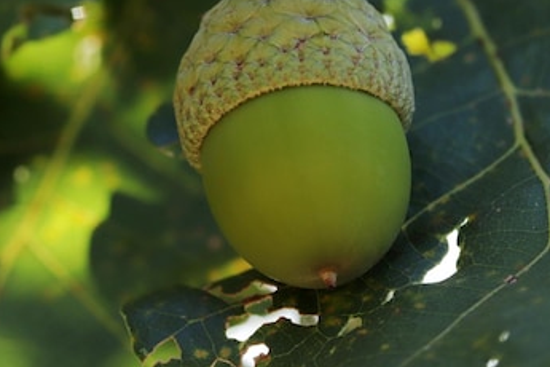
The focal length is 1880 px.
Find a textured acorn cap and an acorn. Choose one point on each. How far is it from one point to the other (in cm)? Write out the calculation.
Textured acorn cap: at (287, 50), depth ≈ 14.4 cm
Acorn: at (298, 126), depth ≈ 14.0 cm
Gap across the image ≈ 0.6 cm
Depth gap = 14.4 - 14.0 = 0.4 cm
Distance = √(gap across the image² + depth gap²) = √(0.6² + 0.4²) = 0.7 cm
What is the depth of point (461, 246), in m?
0.144
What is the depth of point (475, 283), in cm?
13.9
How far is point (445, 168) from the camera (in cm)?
15.4
